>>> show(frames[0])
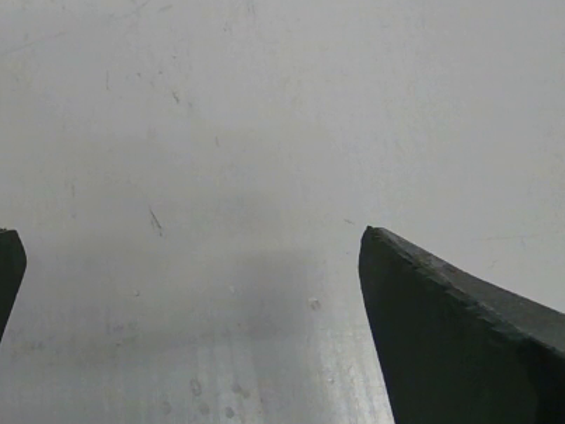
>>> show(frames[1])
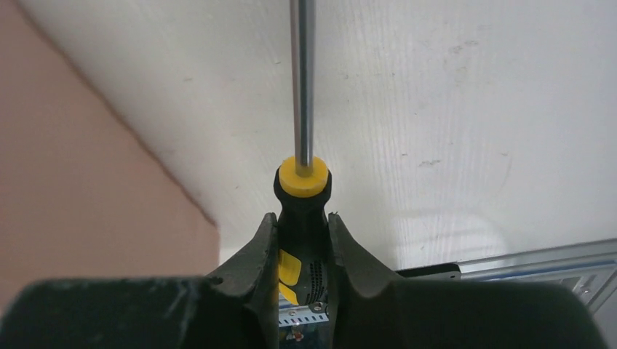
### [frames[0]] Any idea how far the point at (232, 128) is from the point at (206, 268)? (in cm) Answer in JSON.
{"estimate_cm": 5.3}

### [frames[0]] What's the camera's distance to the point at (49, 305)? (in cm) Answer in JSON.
{"estimate_cm": 19.9}

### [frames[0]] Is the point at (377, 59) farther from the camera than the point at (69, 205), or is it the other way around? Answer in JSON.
{"estimate": "point at (377, 59)"}

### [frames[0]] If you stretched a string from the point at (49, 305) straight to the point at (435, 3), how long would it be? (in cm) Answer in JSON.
{"estimate_cm": 19.1}

